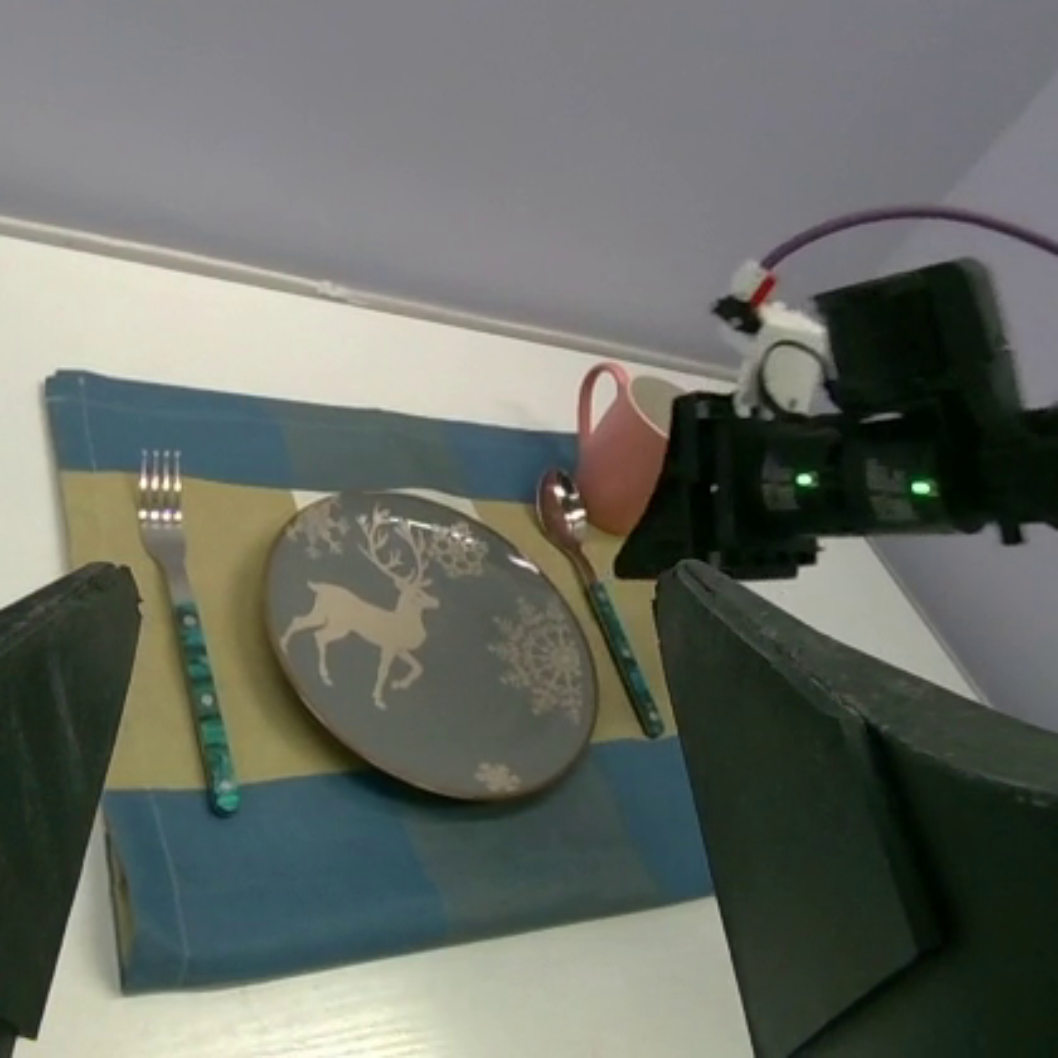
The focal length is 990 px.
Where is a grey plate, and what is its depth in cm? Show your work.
Location: (424, 641)
Edges: (290, 522), (565, 767)
Size in pixels = sqrt((565 - 290)^2 + (767 - 522)^2) = 368 px
Real size ≈ 20.9 cm
Distance from the camera = focal length * real size / size in pixels = 990 * 20.9 / 368 = 56.2 cm
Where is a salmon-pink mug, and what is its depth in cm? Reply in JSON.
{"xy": [620, 447], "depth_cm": 70.3}
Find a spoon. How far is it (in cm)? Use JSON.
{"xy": [560, 505], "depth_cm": 71.2}
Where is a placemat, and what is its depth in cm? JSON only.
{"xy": [341, 867], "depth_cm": 45.6}
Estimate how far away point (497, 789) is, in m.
0.513
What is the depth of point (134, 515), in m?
0.549
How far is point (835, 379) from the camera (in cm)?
48.3
